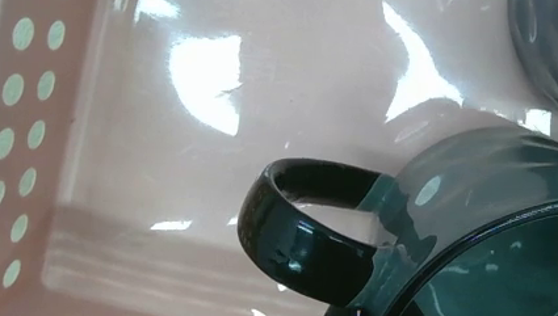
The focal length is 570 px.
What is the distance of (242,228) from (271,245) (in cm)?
1.2

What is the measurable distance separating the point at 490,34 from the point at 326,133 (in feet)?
0.210

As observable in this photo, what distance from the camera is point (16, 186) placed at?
17.6 cm

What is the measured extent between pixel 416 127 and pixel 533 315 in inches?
2.95

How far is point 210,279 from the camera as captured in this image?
20.7 cm

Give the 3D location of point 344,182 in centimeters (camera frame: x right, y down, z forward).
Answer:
(1.9, 0.7, 15.7)

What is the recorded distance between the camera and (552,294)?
0.584 feet

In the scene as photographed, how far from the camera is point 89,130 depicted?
20.0cm

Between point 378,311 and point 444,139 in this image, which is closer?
point 378,311

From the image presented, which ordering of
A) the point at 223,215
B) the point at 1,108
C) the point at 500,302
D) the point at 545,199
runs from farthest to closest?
the point at 223,215 → the point at 500,302 → the point at 1,108 → the point at 545,199

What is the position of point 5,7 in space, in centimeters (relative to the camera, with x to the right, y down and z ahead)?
(-6.3, -3.6, 14.8)

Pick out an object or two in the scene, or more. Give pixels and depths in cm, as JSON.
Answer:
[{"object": "dark grey mug", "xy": [554, 278], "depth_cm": 17.7}]

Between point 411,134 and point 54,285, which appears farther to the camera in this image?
point 54,285

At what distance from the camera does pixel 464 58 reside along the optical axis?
18.2 centimetres

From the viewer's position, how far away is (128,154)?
7.89 inches

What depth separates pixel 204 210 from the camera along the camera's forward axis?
20.2 cm

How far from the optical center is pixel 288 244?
11.9cm

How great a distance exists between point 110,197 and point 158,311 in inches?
1.71
